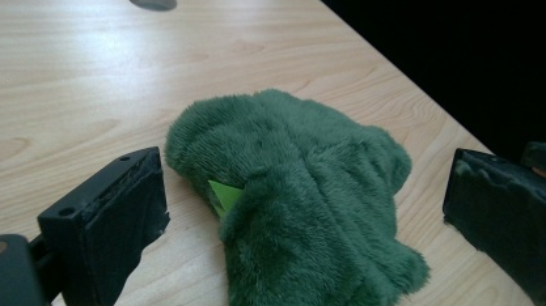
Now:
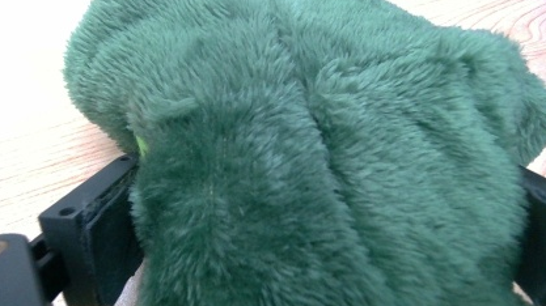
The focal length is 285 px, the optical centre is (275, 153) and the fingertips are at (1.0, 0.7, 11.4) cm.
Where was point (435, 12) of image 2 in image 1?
[359, 98]
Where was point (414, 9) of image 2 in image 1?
[346, 96]
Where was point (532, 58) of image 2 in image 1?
[413, 128]
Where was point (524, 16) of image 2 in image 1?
[409, 101]
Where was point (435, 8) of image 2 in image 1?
[359, 95]
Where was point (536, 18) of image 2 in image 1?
[416, 103]
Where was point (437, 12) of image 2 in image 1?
[360, 98]
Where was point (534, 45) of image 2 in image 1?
[415, 120]
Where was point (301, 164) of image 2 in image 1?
[309, 190]
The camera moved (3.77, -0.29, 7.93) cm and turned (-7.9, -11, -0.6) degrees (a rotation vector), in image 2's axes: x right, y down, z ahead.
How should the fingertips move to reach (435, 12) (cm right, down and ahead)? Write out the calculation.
Same point in image 1: (359, 98)
Lens distortion: small
Without the rotation = (359, 98) rotated by (7.9, 11, 0.6) degrees = (429, 51)
Disparity in y = 51 - 12 = 39 px
Pixels from centre = 51 - 153 = -102 px
Depth = (focal length * move down - pixels from centre * move ahead) / disparity = (285 * (-0.29) - (-102) * 7.93) / 39 = (-82.65 - (-808.86)) / 39 = 726.21 / 39 = 18.6 cm
Right of the camera ~ 10.6 cm
Down from the camera ~ -9.3 cm
From the fingertips = (right, down, depth) - fingertips = (10.6, -9.3, 18.6) - (1.0, 0.7, 11.4) = (9.6, -10.0, 7.2) cm
Between the fingers? no
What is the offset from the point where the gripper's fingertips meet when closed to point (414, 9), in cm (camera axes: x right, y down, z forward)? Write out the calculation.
Same point in image 1: (346, 96)
Lens distortion: small
Without the rotation = (346, 96) rotated by (7.9, 11, 0.6) degrees = (413, 49)
Disparity in y = 49 - 9 = 40 px
Pixels from centre = 49 - 153 = -104 px
Depth = (focal length * move down - pixels from centre * move ahead) / disparity = (285 * (-0.29) - (-104) * 7.93) / 40 = (-82.65 - (-824.72)) / 40 = 742.07 / 40 = 18.6 cm
Right of the camera ~ 9.2 cm
Down from the camera ~ -9.5 cm
From the fingertips = (right, down, depth) - fingertips = (9.2, -9.5, 18.6) - (1.0, 0.7, 11.4) = (8.2, -10.2, 7.2) cm
Between the fingers? no
